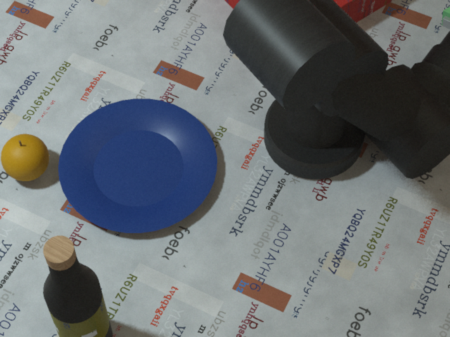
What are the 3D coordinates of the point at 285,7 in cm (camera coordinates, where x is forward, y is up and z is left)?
(101.9, 17.2, -6.4)

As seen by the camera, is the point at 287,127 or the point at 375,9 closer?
the point at 287,127

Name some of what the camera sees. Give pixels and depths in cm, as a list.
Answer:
- plate [137,166]: 124.9 cm

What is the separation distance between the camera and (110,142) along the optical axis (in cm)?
126.9

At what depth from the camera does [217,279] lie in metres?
1.169

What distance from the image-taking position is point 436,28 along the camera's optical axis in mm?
1376

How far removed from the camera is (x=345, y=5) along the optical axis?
1.323 m

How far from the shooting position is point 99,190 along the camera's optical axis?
122.9 centimetres

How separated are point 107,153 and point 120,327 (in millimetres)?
245

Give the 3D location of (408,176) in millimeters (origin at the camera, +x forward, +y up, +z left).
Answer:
(1215, -10, -233)

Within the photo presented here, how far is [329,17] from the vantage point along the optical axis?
108.6cm

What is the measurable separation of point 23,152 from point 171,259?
22.9 centimetres

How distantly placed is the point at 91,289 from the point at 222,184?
299 millimetres

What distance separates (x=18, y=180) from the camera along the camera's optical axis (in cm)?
124.2

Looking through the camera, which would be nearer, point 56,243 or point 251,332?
point 56,243

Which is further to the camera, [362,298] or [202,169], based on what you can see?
[202,169]

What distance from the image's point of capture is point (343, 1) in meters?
1.324

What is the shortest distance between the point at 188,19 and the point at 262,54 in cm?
39.1
